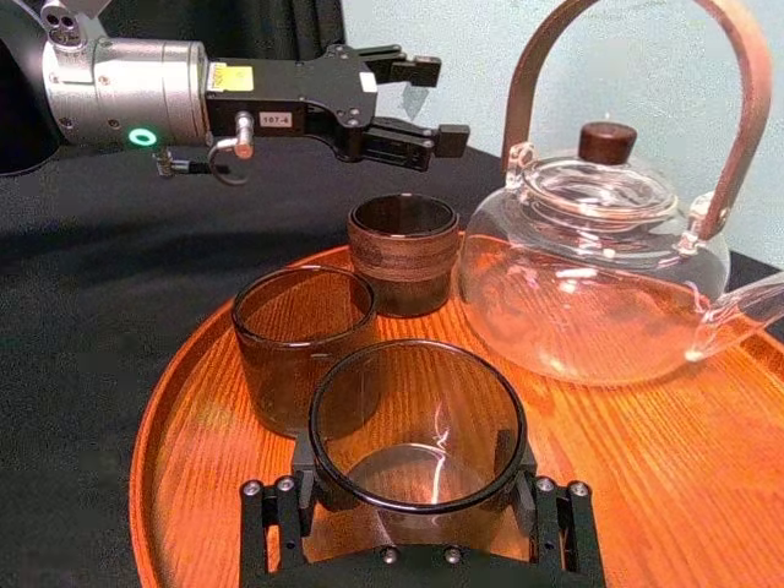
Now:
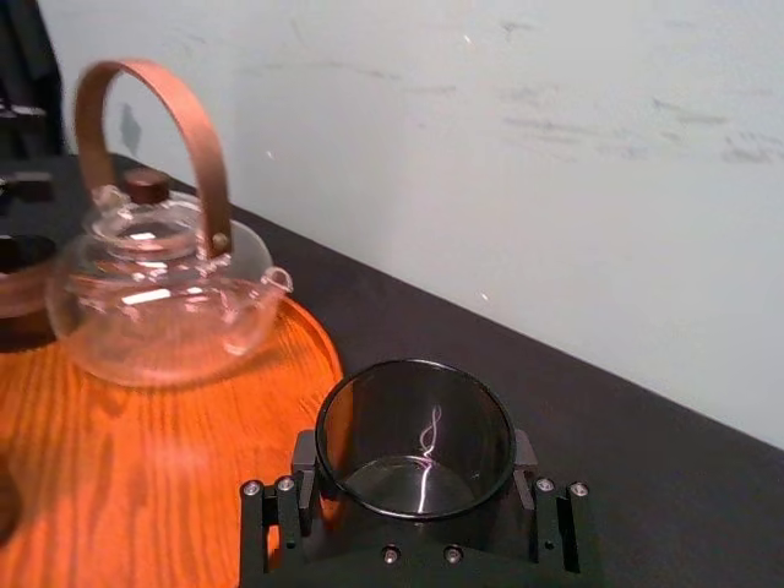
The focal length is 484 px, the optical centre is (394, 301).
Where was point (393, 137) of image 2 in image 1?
out of view
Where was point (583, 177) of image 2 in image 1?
out of view
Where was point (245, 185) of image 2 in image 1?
hidden
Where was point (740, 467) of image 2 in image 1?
out of view
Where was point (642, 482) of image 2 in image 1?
out of view
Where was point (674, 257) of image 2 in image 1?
out of view
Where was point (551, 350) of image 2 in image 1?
out of view
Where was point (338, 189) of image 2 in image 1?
[716, 156]
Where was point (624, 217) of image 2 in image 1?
out of view
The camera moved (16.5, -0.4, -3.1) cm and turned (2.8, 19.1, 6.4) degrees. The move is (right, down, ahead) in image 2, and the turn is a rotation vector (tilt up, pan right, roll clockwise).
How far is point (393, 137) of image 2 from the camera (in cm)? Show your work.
Match in image 1: out of view, so can't triangulate
Estimated depth ≈ 42.8 cm
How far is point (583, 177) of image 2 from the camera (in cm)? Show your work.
Match in image 1: out of view, so can't triangulate
Estimated depth ≈ 33.6 cm
